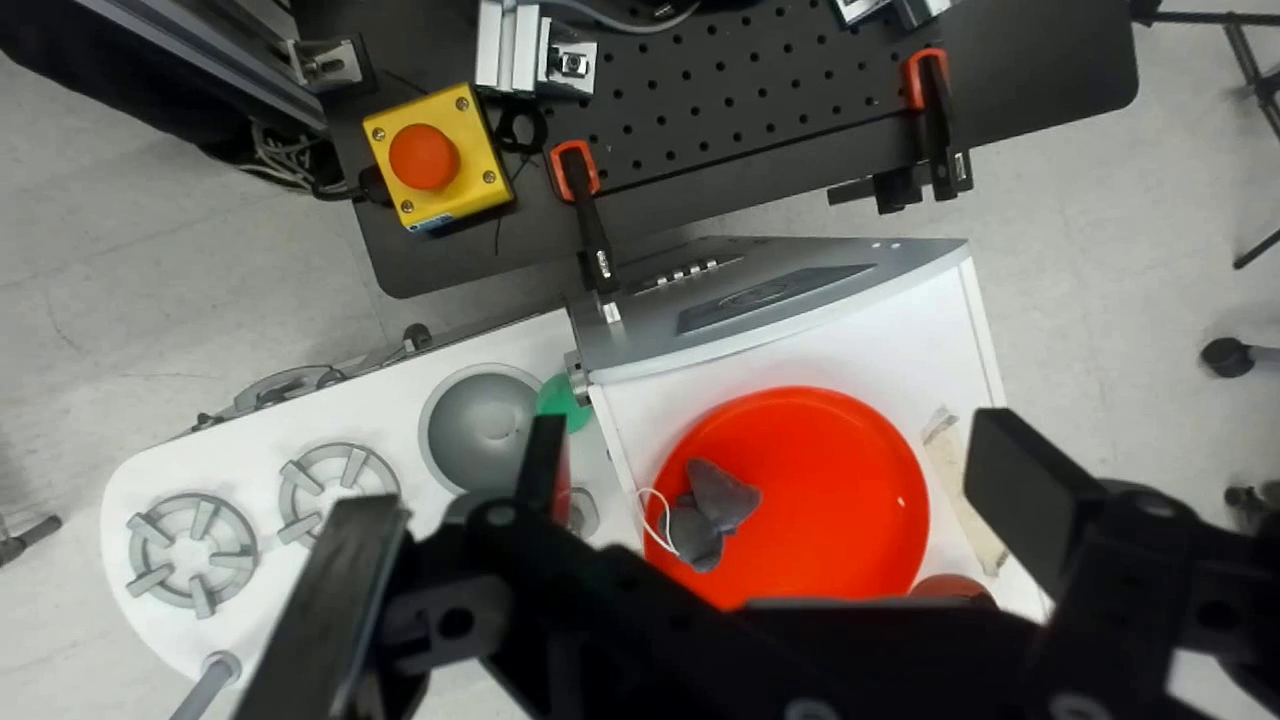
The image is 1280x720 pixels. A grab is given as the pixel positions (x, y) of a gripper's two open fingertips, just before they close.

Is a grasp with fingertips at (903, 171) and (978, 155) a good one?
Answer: Yes

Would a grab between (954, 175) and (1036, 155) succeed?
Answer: No

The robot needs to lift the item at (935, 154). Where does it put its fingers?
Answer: [[904, 130], [961, 120]]

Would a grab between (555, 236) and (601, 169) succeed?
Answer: No

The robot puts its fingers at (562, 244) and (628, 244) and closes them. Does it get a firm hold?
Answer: Yes

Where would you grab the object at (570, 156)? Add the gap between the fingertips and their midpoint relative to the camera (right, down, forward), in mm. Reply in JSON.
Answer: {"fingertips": [[560, 223], [618, 194]], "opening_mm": 47, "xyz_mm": [-35, -109, 529]}

